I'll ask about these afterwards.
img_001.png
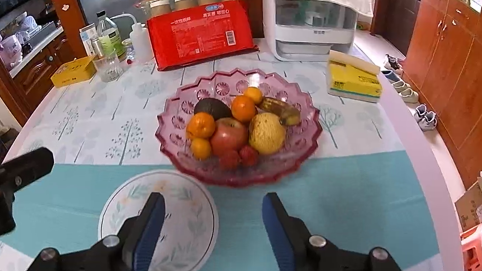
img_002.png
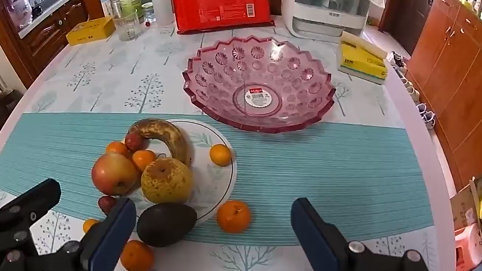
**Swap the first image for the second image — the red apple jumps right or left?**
Left

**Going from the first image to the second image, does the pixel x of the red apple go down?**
Yes

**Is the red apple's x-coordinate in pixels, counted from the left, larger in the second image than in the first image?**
No

